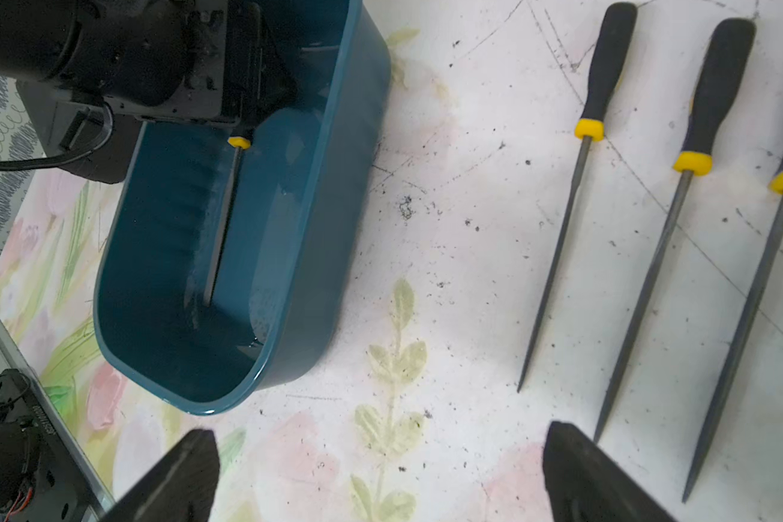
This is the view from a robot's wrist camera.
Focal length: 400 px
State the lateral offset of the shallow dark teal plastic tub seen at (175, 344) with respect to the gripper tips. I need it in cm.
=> 13.7cm left to line up with the shallow dark teal plastic tub seen at (175, 344).
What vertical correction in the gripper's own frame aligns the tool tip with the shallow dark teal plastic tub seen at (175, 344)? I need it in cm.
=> The up/down move of the end effector in its own frame that lines it up with the shallow dark teal plastic tub seen at (175, 344) is 10.5cm down.
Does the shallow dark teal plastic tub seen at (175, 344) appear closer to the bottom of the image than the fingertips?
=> No.
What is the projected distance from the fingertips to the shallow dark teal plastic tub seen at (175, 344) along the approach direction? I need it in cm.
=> Something like 14.5cm.
